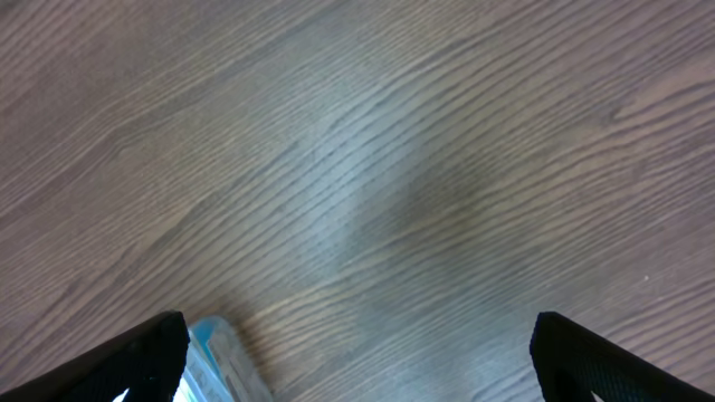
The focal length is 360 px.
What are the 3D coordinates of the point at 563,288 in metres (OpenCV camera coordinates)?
(0.185, 0.079, 0.319)

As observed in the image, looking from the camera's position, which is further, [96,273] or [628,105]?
[96,273]

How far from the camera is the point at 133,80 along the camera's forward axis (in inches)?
13.32

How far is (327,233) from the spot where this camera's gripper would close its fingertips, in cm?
24.0

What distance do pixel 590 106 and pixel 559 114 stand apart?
1.03 inches

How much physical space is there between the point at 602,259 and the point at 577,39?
189 millimetres

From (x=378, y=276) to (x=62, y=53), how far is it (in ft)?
1.205

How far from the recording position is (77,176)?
1.155ft

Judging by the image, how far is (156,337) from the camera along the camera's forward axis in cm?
8.2

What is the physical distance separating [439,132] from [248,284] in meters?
0.226

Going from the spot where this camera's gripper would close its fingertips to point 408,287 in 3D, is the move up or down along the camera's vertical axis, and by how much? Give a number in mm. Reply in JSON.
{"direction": "down", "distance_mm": 46}

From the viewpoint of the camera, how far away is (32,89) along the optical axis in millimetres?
349

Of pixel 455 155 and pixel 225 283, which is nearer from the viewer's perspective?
pixel 455 155

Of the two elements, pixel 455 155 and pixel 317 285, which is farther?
pixel 317 285

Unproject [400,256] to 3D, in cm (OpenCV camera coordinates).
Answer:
(4.2, 5.1, 32.9)

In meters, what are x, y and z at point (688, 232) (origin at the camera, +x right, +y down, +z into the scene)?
(0.285, 0.028, 0.305)

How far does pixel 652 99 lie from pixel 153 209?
454mm

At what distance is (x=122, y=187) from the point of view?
1.143 ft

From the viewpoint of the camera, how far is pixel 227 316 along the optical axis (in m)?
0.350

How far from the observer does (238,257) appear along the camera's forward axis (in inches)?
13.52

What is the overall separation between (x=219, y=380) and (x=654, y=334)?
0.372 metres

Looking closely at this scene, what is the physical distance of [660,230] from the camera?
12.10 inches

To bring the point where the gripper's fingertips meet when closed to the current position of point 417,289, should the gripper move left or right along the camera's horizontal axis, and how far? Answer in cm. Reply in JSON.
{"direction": "right", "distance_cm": 5.8}

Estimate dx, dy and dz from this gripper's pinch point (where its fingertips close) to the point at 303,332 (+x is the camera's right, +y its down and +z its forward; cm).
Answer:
(-4.8, 9.1, 24.9)

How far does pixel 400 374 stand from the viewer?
1.112 ft
